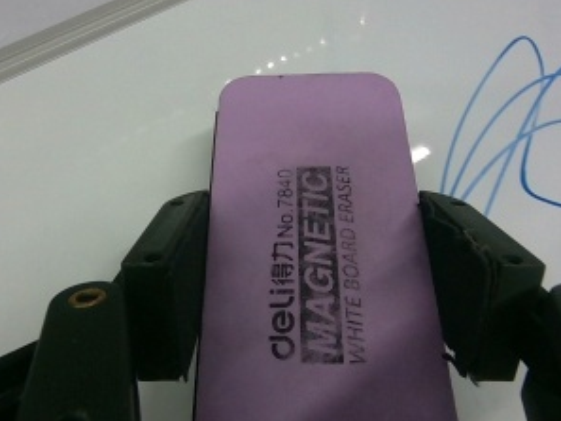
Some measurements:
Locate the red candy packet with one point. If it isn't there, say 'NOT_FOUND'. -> NOT_FOUND
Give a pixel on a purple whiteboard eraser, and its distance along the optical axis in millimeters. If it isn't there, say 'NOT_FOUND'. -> (318, 255), 82 mm
